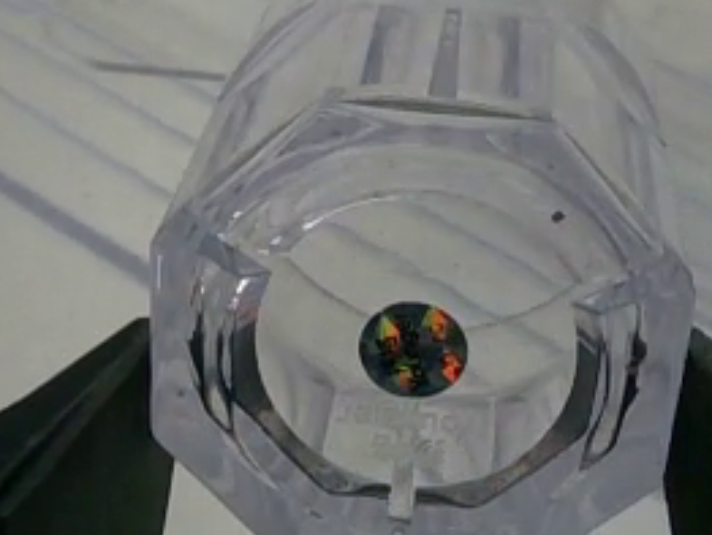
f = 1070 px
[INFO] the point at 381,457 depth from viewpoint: 129mm
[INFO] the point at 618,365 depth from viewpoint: 123mm
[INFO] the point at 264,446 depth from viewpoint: 129mm
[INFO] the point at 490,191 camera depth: 119mm
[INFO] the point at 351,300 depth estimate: 127mm
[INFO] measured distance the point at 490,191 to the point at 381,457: 35mm
